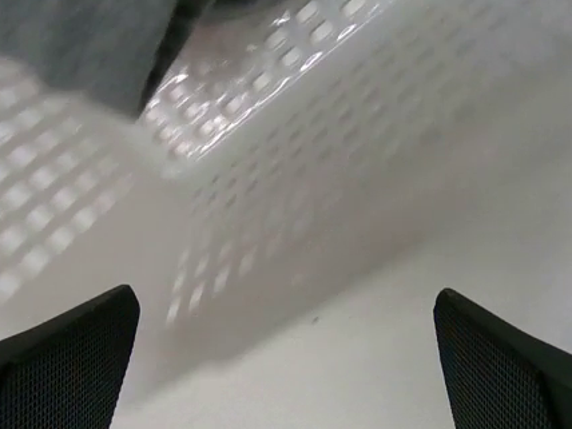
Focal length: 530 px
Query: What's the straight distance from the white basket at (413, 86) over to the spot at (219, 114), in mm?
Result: About 84 mm.
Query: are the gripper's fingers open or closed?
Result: they're open, with a wide gap between them.
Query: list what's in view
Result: white perforated basket, dark grey item, pale surface, two black gripper fingers
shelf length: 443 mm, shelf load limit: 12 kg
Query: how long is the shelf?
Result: the shelf is 443 mm long.
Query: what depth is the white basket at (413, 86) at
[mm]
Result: 217 mm.
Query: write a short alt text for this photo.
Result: a blurry close-up of a white plastic basket with holes on a pale surface, with dark gripper fingers at the bottom corners.
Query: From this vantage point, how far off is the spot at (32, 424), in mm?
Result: 95 mm or so.
